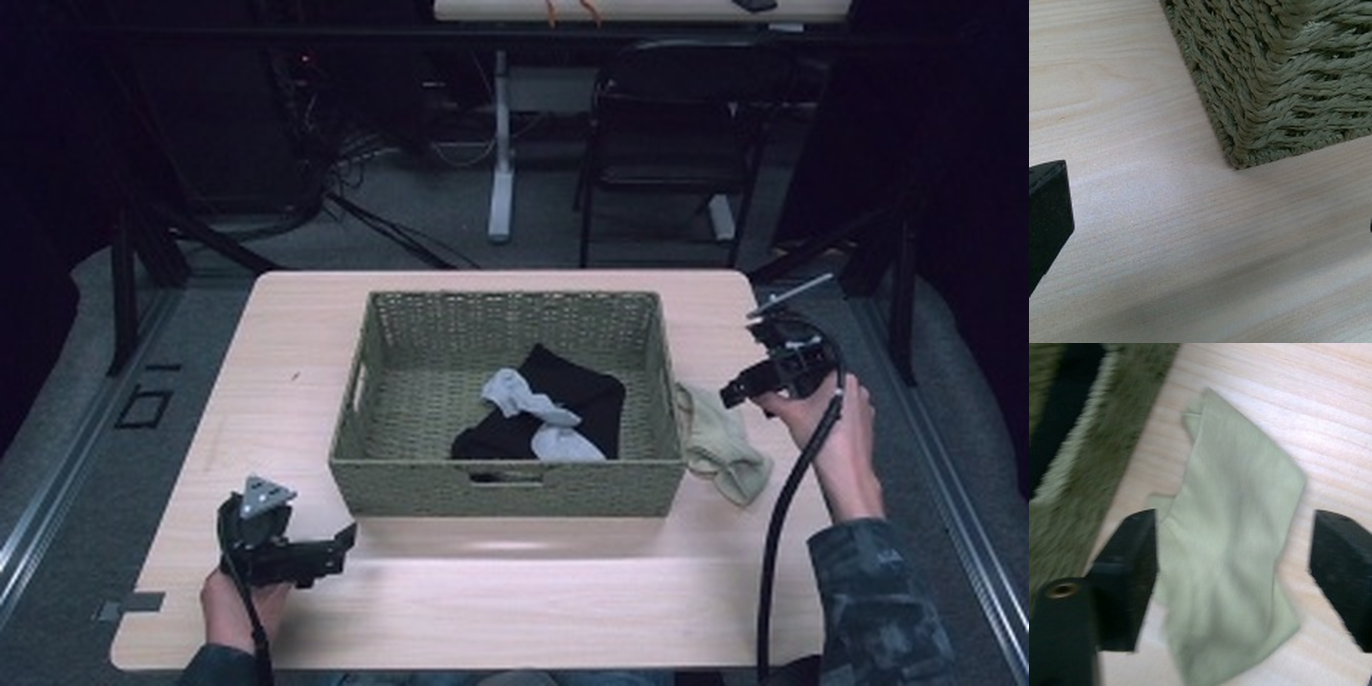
The pale green cloth at pixel column 1230, row 557 and the spot at pixel column 1225, row 358 sit about 14 cm from each other.
The spot at pixel column 1347, row 613 and the spot at pixel column 1046, row 575 sit about 15 cm from each other.
The spot at pixel column 1032, row 582 and the spot at pixel column 1289, row 630 sit about 15 cm from each other.
The spot at pixel column 1071, row 493 and the spot at pixel column 1338, row 426 sit about 17 cm from each other.
